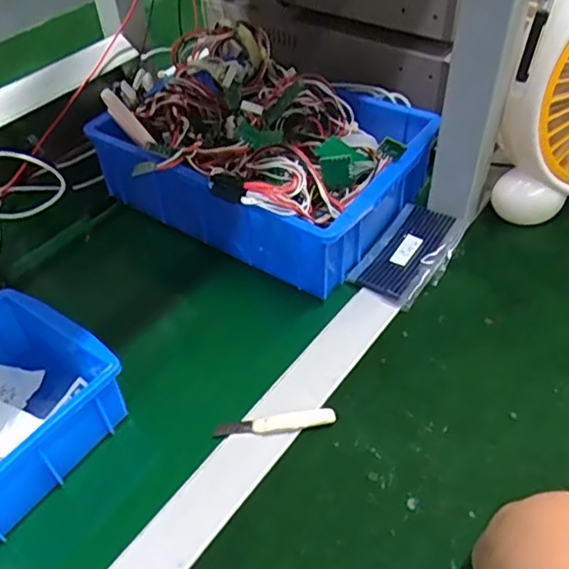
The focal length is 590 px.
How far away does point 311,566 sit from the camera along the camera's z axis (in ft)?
1.207

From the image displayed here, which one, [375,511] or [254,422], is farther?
[254,422]

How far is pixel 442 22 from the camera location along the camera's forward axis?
555 millimetres

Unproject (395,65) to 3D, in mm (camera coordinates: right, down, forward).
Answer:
(117, -232, 630)

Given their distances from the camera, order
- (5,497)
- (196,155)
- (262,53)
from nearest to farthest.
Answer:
(5,497)
(196,155)
(262,53)

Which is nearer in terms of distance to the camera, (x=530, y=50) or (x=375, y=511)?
(x=375, y=511)

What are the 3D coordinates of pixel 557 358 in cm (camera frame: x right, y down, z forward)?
(21.4, 5.8, 46.6)

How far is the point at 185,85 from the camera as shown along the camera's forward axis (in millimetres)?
596

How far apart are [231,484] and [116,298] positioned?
0.345m

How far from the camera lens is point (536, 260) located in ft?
1.779

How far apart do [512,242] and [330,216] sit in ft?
0.604

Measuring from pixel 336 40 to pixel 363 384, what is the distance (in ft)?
1.273

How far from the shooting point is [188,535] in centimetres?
38.6

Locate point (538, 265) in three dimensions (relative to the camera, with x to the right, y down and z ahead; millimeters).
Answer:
(230, -17, 538)

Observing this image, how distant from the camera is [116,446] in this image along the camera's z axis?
0.441 m

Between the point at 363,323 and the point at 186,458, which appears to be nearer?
the point at 363,323

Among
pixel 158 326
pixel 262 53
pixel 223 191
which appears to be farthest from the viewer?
pixel 158 326

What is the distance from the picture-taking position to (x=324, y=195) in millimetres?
501

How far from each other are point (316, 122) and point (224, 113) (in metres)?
0.098

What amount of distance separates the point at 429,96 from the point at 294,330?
0.280 m

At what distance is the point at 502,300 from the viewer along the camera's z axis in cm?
51.2

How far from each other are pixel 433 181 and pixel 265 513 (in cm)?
34.2

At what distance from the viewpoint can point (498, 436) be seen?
42.2 cm
